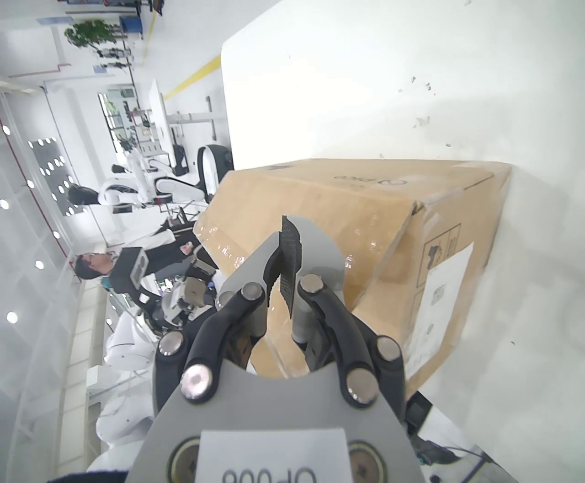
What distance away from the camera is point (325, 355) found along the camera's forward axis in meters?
0.073

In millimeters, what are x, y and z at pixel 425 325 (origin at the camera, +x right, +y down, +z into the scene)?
(113, 72, 168)

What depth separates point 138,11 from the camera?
399.2 cm

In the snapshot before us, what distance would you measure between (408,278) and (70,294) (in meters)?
7.891

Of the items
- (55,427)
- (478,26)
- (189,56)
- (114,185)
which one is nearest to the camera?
(478,26)

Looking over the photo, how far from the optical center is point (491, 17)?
0.152 metres

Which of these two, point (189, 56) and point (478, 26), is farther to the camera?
point (189, 56)

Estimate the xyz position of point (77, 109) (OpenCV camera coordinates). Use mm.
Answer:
(-4845, -2947, 4866)

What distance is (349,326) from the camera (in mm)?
70

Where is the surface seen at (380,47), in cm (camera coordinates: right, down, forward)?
(11.4, -21.8, 24.2)

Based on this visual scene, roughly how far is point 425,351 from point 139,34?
6.967 m

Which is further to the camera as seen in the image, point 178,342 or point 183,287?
point 183,287

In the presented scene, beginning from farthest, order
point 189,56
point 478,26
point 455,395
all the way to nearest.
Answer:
point 189,56
point 455,395
point 478,26

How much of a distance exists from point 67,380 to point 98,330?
118.3cm

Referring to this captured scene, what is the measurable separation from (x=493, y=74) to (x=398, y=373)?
0.254 m

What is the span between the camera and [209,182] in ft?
7.359

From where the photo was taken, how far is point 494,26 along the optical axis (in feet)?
0.503

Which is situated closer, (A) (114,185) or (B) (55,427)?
(A) (114,185)

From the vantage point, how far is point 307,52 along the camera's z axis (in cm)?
33.8

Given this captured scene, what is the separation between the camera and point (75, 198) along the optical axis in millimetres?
1724

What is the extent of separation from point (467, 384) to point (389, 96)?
388 mm

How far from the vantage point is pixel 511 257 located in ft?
0.649

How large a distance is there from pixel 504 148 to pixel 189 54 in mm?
3461
